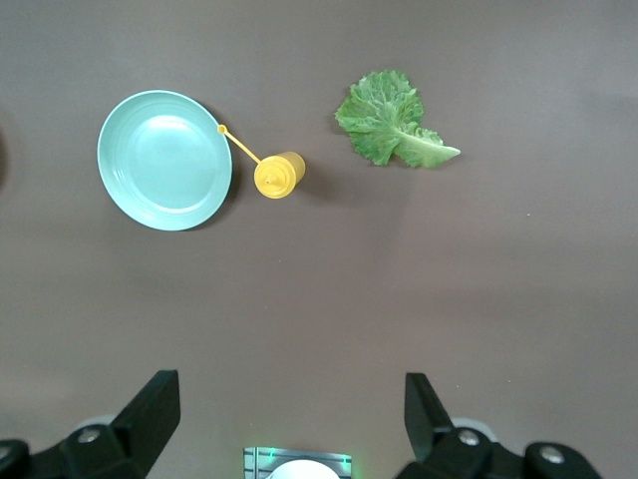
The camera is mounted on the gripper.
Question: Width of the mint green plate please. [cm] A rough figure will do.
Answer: 19cm

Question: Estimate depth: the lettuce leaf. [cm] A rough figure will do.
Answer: 53cm

